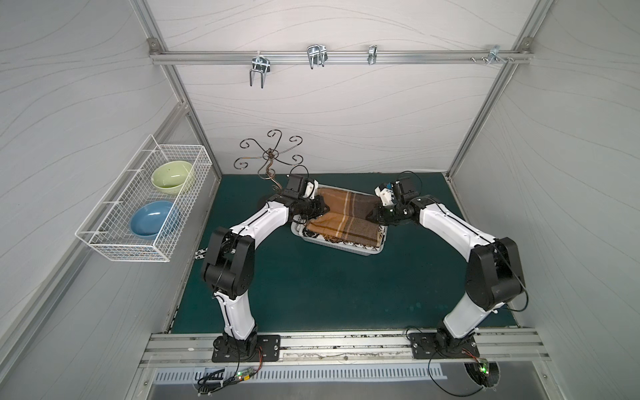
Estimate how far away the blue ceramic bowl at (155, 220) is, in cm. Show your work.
Opposite edges: (130, 220), (180, 220)
Actual span ≈ 13.5 cm
Span in pixels = 180 − 130 = 50 px
Focal length ≈ 240 px
Distance from the camera = focal length × actual span ÷ span in pixels = 240 × 13.5 ÷ 50 = 64.8 cm
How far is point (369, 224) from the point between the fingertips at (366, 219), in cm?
4.6
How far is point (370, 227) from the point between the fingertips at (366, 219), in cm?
6.0
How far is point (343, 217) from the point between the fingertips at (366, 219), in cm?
9.3
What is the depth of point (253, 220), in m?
0.574
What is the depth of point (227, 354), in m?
0.739
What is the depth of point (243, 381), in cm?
69.2
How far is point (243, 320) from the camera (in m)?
0.595
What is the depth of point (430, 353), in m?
0.738
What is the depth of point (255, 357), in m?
0.728
